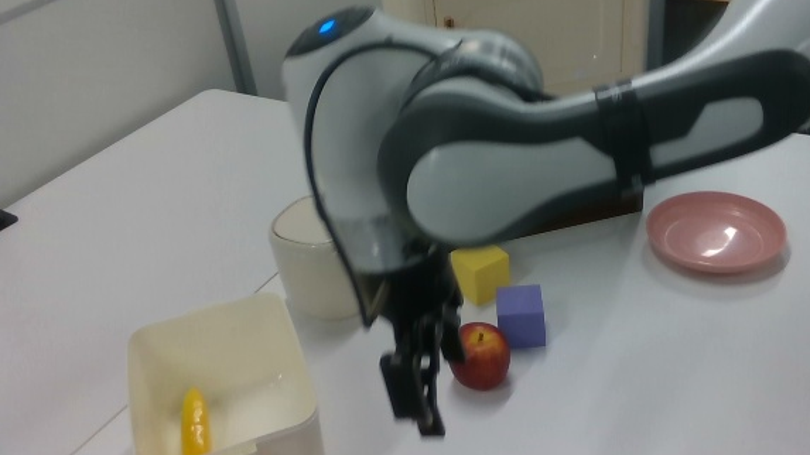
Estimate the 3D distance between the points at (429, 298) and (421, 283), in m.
0.016
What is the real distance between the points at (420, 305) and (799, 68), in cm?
32.6
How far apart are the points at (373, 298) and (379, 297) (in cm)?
0.8
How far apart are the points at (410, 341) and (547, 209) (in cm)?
21.5
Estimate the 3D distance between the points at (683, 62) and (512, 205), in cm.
12.8
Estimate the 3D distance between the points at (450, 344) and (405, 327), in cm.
12.1
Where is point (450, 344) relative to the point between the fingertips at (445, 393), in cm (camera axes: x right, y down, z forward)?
0.4, -4.0, 2.5
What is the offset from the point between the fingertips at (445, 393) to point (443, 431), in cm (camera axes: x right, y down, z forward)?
-0.2, 2.1, -4.5
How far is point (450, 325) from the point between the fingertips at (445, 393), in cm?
6.0
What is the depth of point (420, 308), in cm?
67.0
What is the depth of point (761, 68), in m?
0.482
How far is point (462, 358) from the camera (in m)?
0.794
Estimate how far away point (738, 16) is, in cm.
50.9
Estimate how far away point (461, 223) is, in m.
0.509
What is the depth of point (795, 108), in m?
0.494
